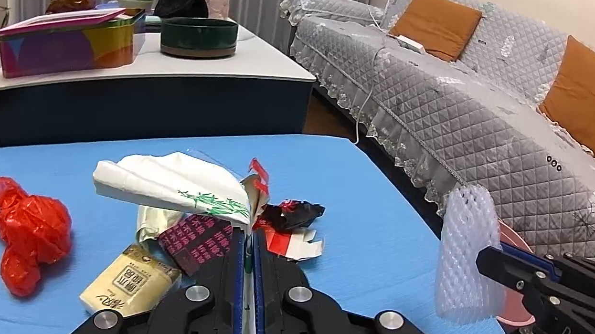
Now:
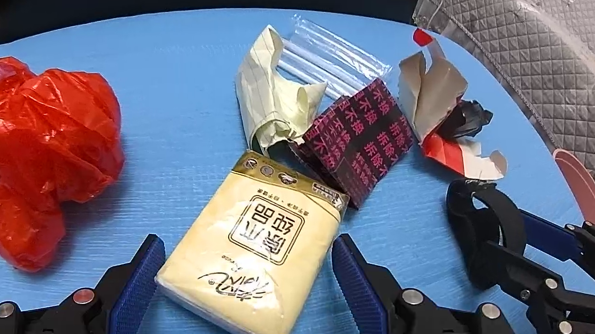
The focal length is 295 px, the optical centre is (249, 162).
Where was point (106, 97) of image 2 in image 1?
[62, 212]
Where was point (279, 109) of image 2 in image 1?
[149, 221]
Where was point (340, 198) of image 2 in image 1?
[172, 270]
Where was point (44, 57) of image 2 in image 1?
[26, 168]
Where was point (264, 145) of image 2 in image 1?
[141, 240]
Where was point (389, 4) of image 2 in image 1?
[279, 120]
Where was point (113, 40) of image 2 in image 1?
[72, 162]
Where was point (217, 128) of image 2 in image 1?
[125, 230]
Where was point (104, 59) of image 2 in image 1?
[65, 178]
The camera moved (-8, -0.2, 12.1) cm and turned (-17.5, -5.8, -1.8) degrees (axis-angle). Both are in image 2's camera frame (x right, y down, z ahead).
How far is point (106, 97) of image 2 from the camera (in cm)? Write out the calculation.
Match in image 1: (62, 212)
Lens distortion: too large to triangulate
Estimated depth ≈ 11.9 cm
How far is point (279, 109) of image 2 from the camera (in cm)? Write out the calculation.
Match in image 1: (149, 221)
Lens distortion: too large to triangulate
Estimated depth ≈ 14.3 cm
